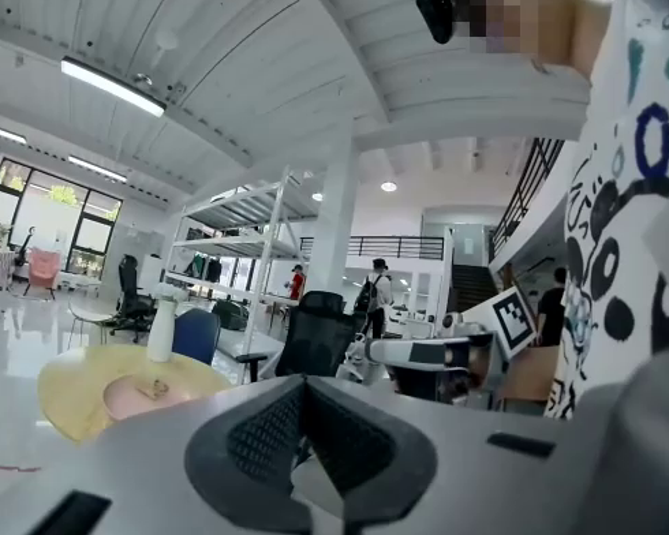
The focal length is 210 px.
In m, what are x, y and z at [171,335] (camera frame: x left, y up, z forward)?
(0.599, -0.254, 0.598)

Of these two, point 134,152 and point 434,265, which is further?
point 434,265

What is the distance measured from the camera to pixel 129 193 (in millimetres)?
3380

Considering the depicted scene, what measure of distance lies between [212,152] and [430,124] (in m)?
2.88

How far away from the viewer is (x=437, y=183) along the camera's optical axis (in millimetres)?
6630

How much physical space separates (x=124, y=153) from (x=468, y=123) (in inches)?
193.92

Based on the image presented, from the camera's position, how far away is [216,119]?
1.93 m

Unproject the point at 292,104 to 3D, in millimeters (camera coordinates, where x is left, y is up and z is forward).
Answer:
(368, 1691, 1787)

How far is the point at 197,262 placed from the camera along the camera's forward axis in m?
5.31

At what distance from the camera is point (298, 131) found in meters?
2.18

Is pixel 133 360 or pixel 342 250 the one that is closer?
pixel 133 360

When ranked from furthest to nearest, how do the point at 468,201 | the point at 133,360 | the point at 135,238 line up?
the point at 468,201 → the point at 135,238 → the point at 133,360

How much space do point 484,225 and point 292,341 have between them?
7429 millimetres

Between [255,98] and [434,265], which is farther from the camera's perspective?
[434,265]

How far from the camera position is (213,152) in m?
2.55

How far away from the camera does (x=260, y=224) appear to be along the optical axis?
2443mm

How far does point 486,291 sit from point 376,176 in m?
4.71

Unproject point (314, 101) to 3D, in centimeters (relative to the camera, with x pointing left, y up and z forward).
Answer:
(14.0, 165.7, 174.8)

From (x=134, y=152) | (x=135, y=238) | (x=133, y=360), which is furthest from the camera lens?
(x=135, y=238)

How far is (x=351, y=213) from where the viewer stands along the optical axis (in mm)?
1856

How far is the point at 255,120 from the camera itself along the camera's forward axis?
6.576ft

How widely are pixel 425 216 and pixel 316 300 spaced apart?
272.41 inches

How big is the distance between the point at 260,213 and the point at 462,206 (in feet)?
22.19
